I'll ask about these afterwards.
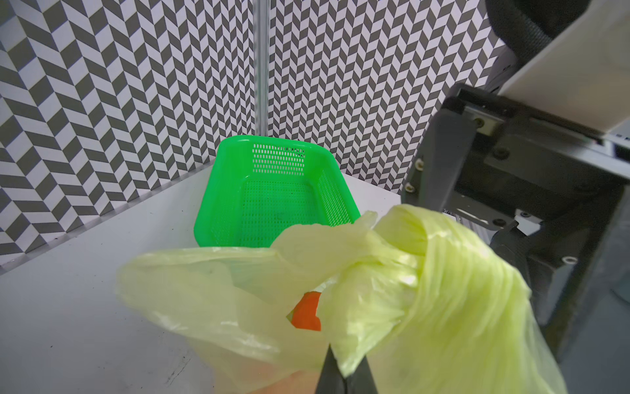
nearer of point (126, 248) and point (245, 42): Point (126, 248)
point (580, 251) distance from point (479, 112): 0.072 m
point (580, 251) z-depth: 0.094 m
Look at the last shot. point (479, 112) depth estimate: 0.111 m
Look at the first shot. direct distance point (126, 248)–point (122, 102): 0.236 m
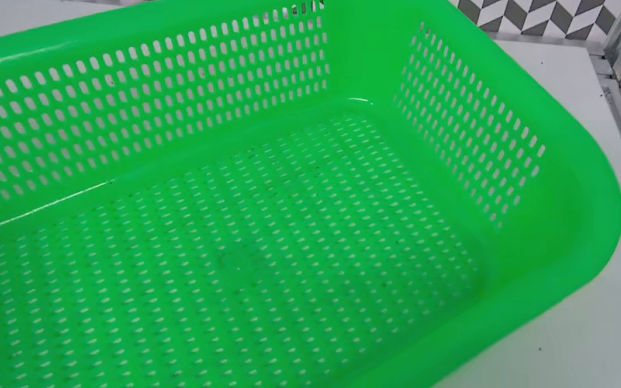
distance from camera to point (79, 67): 0.288 m
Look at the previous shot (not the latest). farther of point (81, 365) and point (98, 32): Point (98, 32)
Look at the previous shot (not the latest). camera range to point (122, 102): 0.383 m
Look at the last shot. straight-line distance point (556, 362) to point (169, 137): 0.308 m
